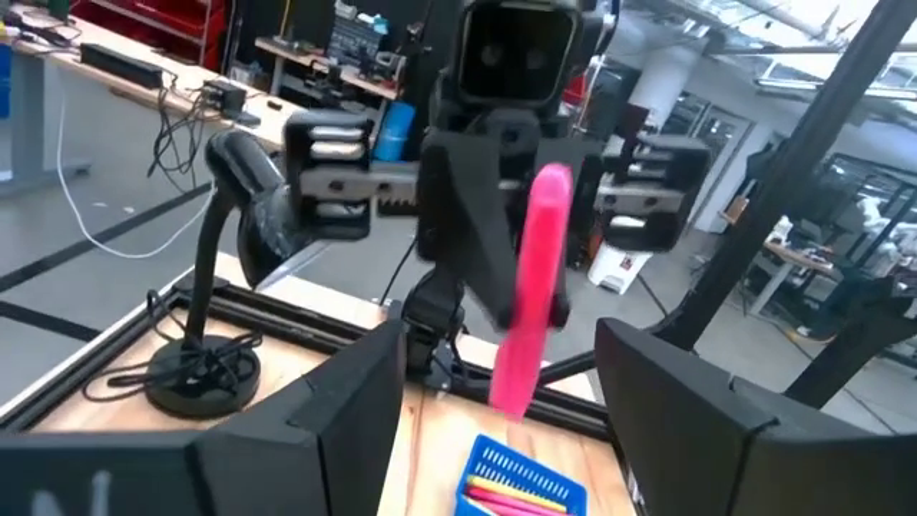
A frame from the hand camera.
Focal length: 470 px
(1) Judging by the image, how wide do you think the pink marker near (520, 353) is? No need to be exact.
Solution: 0.01 m or so.
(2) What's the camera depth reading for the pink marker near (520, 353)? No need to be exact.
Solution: It's about 0.14 m away.
